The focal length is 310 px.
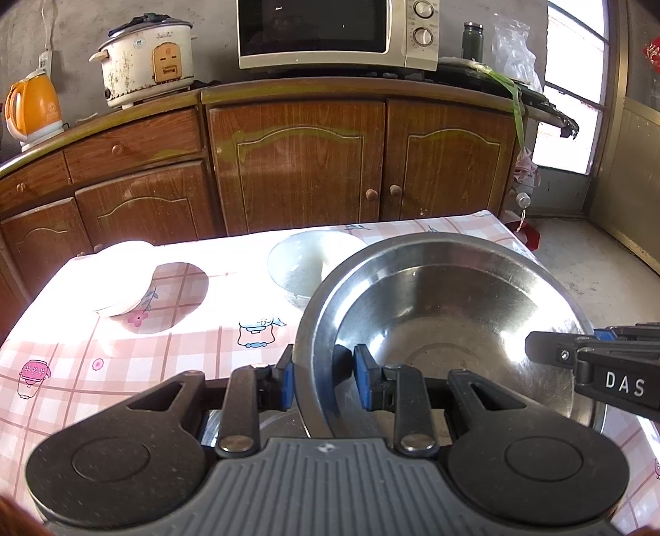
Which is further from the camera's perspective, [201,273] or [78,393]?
[201,273]

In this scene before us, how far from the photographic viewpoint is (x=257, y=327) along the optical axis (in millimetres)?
355

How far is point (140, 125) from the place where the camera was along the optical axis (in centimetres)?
49.9

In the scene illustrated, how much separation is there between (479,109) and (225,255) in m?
0.642

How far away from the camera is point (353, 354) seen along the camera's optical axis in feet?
0.495

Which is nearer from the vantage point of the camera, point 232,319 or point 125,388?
point 125,388

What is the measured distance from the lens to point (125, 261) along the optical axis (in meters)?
0.394

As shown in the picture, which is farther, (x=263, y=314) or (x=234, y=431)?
(x=263, y=314)

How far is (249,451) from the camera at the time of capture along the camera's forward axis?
58 mm

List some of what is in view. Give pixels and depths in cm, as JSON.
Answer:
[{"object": "smaller grey bowl", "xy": [301, 268], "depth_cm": 39.7}, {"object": "white bowl", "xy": [120, 280], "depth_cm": 39.9}]

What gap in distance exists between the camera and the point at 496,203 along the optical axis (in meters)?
0.751

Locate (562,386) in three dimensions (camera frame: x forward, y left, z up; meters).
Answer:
(0.127, -0.130, -0.059)

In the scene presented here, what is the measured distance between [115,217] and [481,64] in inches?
38.64

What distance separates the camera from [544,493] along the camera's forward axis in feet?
0.121

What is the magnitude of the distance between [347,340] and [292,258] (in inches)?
9.60

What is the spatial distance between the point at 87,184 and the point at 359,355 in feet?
2.535

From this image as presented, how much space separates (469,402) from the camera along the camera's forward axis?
73mm

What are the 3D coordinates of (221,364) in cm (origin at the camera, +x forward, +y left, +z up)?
(31.2, 11.7, -9.0)
